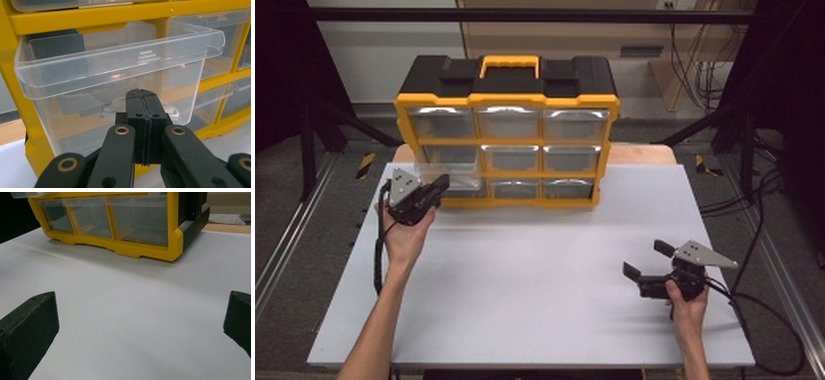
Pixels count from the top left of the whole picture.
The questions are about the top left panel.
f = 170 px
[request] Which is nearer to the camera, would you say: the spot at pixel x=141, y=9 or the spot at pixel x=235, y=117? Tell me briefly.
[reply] It's the spot at pixel x=141, y=9.
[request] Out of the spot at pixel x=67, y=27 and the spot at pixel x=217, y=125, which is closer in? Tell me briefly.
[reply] It's the spot at pixel x=67, y=27.
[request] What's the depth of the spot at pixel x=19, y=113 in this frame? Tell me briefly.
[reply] Close to 12.8 centimeters.
